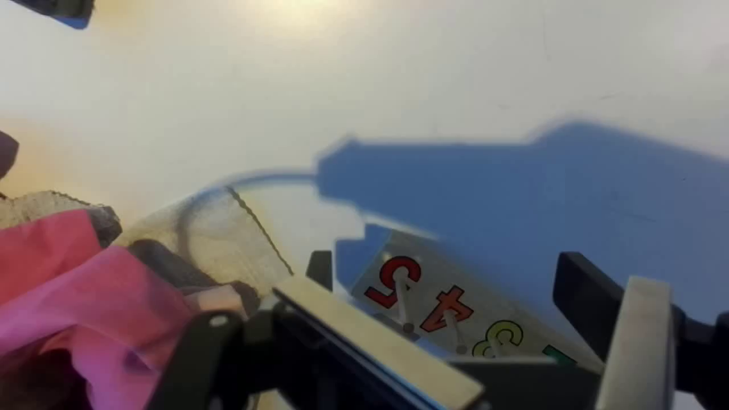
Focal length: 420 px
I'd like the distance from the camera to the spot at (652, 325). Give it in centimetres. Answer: 10.1 cm
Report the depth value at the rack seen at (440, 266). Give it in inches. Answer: 11.4 in
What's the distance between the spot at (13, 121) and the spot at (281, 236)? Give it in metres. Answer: 0.179 m
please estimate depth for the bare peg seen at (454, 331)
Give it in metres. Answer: 0.297 m
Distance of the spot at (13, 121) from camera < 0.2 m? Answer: no
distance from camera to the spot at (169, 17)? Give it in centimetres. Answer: 24.1 cm
